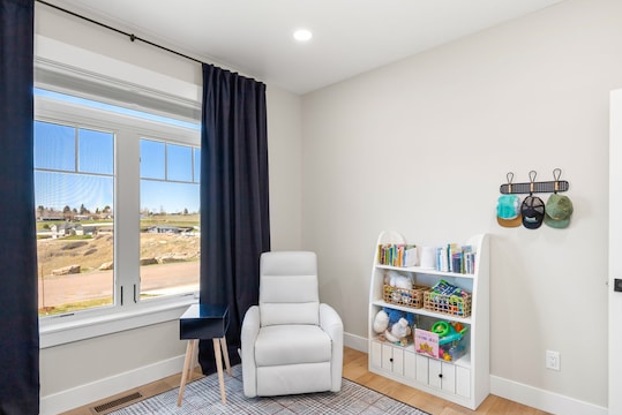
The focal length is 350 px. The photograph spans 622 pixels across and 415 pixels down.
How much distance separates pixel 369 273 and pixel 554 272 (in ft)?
4.74

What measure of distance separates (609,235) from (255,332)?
2174mm

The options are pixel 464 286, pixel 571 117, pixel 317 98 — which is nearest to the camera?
pixel 571 117

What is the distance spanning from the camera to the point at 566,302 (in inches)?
88.3

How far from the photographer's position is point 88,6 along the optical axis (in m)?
2.32

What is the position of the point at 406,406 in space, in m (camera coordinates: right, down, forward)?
(0.64, 1.33, 2.33)

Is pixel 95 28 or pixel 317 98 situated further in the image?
pixel 317 98

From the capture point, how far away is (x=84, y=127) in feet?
8.11

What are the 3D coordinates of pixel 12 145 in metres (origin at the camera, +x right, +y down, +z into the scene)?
(-1.72, -0.35, 2.02)

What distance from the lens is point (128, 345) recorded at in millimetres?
2566

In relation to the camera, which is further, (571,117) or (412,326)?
(412,326)

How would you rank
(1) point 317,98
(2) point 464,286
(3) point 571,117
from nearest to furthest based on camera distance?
(3) point 571,117
(2) point 464,286
(1) point 317,98

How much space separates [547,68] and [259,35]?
1980 millimetres

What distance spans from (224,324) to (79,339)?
0.95 meters

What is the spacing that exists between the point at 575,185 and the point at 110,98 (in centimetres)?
317

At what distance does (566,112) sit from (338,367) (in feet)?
7.25

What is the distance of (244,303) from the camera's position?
123 inches

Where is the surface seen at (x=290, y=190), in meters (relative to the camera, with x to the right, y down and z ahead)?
(-0.23, -0.17, 3.81)

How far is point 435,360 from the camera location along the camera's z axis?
2465 mm

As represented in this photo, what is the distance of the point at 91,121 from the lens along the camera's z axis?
8.16 ft

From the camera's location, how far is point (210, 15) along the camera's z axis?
2429 millimetres

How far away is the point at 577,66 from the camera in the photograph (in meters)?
2.23
